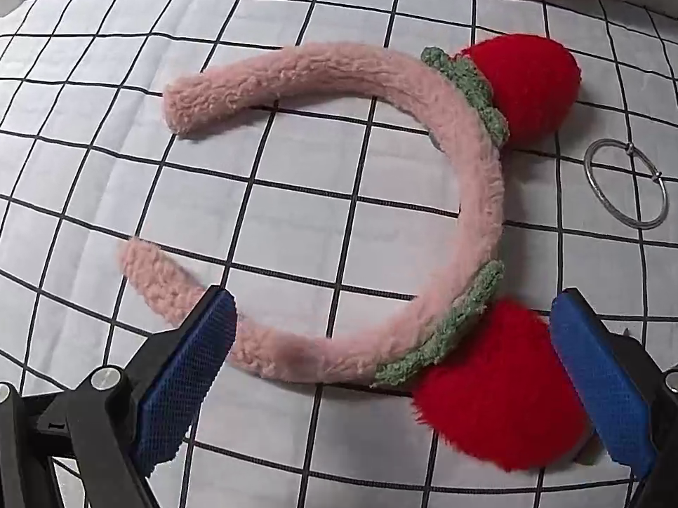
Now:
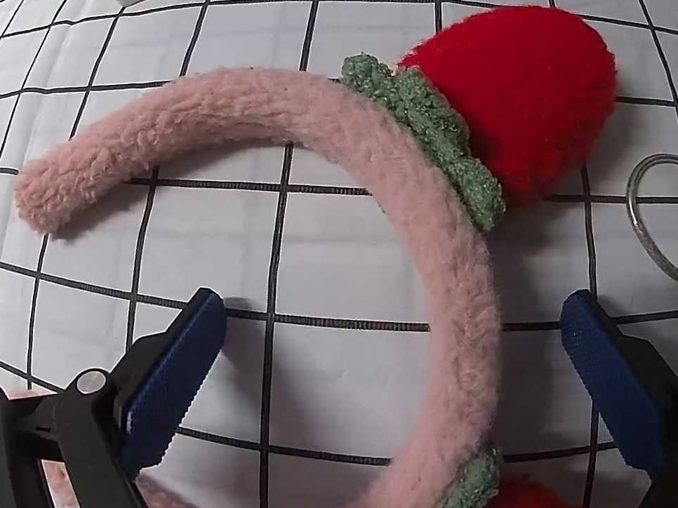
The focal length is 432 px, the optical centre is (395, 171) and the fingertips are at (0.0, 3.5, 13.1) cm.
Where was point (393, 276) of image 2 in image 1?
[435, 183]
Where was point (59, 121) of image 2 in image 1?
[188, 60]
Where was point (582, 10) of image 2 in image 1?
[566, 44]
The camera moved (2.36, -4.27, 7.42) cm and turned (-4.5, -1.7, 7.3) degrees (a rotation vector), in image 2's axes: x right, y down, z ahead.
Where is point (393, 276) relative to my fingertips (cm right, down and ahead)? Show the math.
Match in image 1: (435, 183)
Lens distortion: small
With the camera's turn undone = (435, 183) rotated by (4.5, 1.7, -7.3) degrees = (447, 143)
Shift in y = 143 - 276 = -133 px
Pixels from centre = 143 - 171 = -28 px
Depth = (focal length × move down - pixels from centre × move ahead) / shift = (432 × (-4.27) - (-28) × 7.42) / (-133) = (-1844.64 - (-207.76)) / (-133) = -1636.88 / (-133) = 12.3 cm
Right of the camera = (x - centre x) × depth / focal length = (393 - 395) × 12.3 / 432 = -0.1 cm
Down from the camera = (y - centre y) × depth / focal length = (276 - 171) × 12.3 / 432 = 3.0 cm
From the fingertips = (right, down, depth) - fingertips = (-0.1, 3.0, 12.3) - (0.0, 3.5, 13.1) = (-0.1, -0.5, -0.8) cm
Would the fingertips close on that exact spot? yes
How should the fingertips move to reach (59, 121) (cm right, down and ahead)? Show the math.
Match in image 1: (188, 60)
Lens distortion: too large to triangulate
Depth ≈ 13.7 cm
Right of the camera ≈ -13.8 cm
Down from the camera ≈ -2.1 cm
From the fingertips = (right, down, depth) - fingertips = (-13.8, -2.1, 13.7) - (0.0, 3.5, 13.1) = (-13.8, -5.6, 0.6) cm
Would the fingertips close on that exact spot? no
